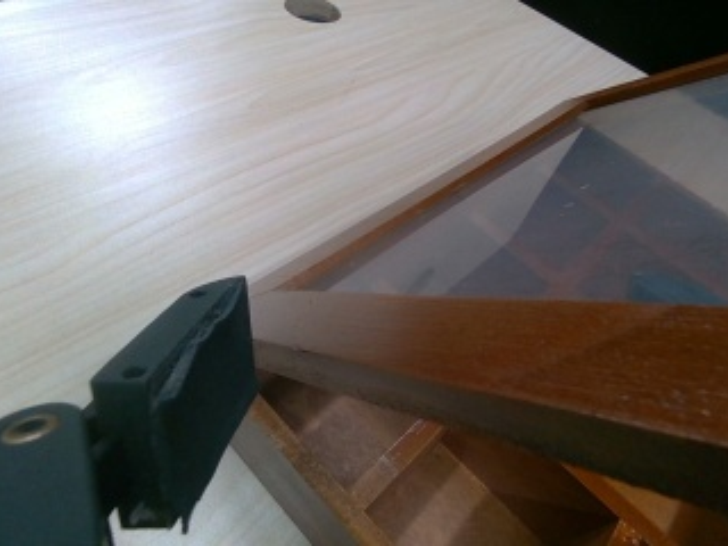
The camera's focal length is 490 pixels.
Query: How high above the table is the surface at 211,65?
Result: roughly 0.0 cm
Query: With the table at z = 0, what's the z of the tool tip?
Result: roughly 11.0 cm
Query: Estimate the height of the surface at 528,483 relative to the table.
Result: roughly 1.8 cm
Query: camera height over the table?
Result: roughly 19.7 cm
